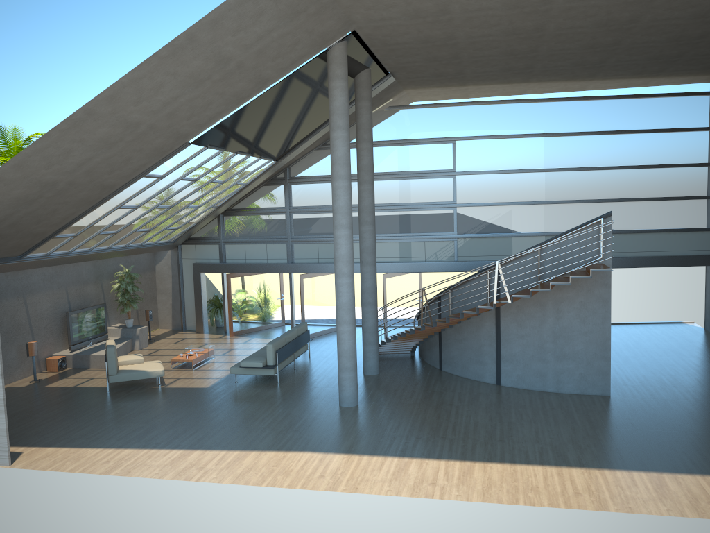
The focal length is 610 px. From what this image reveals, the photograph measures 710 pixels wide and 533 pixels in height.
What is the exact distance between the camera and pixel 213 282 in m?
35.0

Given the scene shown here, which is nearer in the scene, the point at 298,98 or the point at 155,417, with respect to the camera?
the point at 155,417

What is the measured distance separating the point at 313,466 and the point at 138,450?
10.1 feet

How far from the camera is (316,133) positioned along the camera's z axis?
16250 millimetres

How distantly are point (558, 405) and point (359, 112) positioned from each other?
7.44 m

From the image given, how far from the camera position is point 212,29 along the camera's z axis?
858cm

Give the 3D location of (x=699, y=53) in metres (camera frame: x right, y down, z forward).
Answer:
(7.87, -4.86, 14.06)

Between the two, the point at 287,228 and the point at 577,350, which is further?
the point at 287,228

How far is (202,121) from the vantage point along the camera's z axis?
1155cm

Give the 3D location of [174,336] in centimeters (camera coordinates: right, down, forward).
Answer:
(-575, 222, 1958)

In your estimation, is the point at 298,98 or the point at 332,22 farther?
the point at 298,98

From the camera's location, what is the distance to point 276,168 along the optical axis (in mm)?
17420

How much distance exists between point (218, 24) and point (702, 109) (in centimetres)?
1414

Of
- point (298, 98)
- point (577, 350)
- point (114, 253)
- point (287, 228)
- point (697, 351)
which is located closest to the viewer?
point (577, 350)

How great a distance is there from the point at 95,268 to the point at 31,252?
4.50 metres

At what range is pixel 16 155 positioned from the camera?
355 inches

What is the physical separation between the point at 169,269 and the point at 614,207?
13985 mm

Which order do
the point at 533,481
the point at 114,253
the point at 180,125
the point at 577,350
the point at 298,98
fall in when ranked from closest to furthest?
the point at 533,481 → the point at 180,125 → the point at 577,350 → the point at 298,98 → the point at 114,253

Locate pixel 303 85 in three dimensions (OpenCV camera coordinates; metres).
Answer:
(-1.05, -3.67, 12.44)

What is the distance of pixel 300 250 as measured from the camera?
1862 cm

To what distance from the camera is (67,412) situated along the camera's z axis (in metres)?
12.2

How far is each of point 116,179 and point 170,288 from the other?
9.06 m

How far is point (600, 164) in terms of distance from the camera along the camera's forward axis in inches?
673
